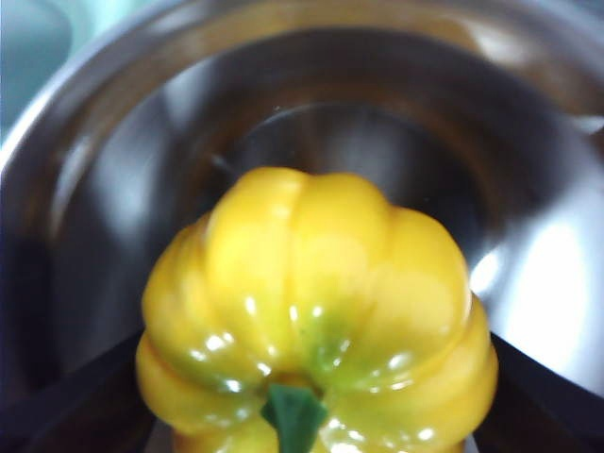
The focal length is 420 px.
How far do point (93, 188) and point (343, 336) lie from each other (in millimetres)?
88

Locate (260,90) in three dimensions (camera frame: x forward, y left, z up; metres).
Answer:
(0.128, 0.015, 0.041)

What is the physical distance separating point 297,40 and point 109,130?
0.185 ft

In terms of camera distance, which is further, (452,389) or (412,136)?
(412,136)

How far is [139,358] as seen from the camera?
8.5 centimetres

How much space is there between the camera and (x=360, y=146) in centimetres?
14.3

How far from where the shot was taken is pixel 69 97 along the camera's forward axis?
0.094 m

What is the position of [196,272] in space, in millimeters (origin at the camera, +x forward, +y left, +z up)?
(81, 21, -9)

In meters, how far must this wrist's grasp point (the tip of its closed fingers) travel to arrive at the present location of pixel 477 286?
0.068

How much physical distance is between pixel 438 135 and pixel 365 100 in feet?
0.081

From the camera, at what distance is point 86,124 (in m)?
0.107

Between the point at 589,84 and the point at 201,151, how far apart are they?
4.31 inches

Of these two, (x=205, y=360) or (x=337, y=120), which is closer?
(x=205, y=360)

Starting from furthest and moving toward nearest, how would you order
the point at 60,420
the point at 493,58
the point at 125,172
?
the point at 125,172 > the point at 493,58 > the point at 60,420

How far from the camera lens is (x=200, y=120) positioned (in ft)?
0.427

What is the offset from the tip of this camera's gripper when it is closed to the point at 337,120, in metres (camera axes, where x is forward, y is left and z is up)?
(0.015, -0.008, 0.064)

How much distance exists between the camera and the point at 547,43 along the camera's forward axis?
0.326ft

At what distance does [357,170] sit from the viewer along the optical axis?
149mm

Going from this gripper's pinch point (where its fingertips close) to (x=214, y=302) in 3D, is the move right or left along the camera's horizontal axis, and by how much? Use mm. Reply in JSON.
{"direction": "left", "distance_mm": 18}

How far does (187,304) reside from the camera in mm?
78

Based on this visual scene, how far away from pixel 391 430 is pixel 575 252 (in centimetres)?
9.8

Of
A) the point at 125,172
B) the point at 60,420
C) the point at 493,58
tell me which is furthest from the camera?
the point at 125,172

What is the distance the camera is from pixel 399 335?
0.248 ft

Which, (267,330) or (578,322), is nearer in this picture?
(267,330)

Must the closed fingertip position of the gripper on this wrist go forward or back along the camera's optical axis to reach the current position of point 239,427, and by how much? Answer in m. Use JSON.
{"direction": "back", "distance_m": 0.047}

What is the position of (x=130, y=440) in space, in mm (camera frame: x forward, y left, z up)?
(91, 38, -46)

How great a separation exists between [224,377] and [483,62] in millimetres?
97
